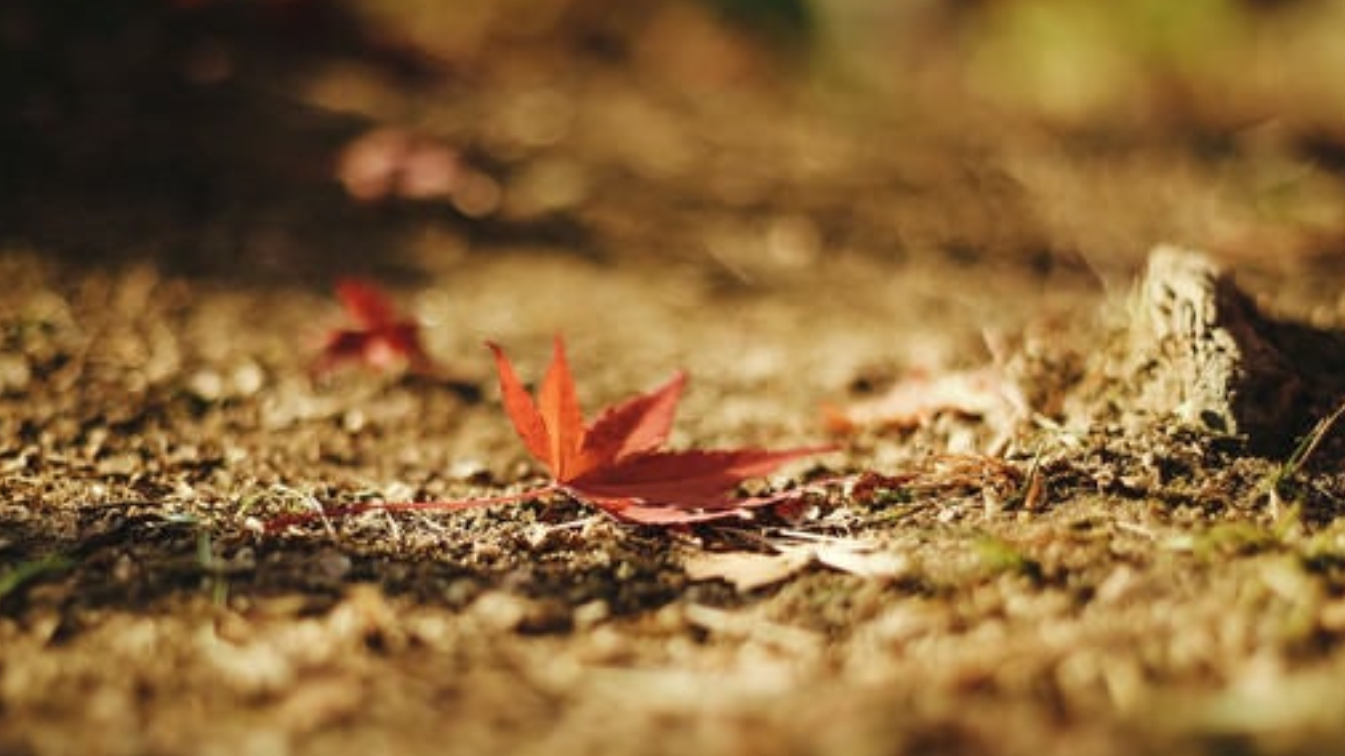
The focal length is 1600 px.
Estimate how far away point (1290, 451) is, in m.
0.21
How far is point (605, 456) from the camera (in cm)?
21.0
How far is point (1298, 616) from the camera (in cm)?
17.4
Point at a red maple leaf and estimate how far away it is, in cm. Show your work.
Position in the image: (611, 456)
Opposite edges: (270, 520), (829, 451)
Size in the image = sqrt((829 - 270)**2 + (520 - 451)**2) = 563 px
Physical size ~ 7.3 cm
Distance from the camera = focal length * physical size / size in the image = 1600 * 7.3 / 563 = 20.7 cm
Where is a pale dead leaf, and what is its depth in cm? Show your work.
Position in the image: (749, 568)
Opposite edges: (685, 568), (813, 563)
Size in the image = sqrt((813 - 685)**2 + (568 - 563)**2) = 128 px
Physical size ~ 1.6 cm
Distance from the camera = focal length * physical size / size in the image = 1600 * 1.6 / 128 = 20.0 cm
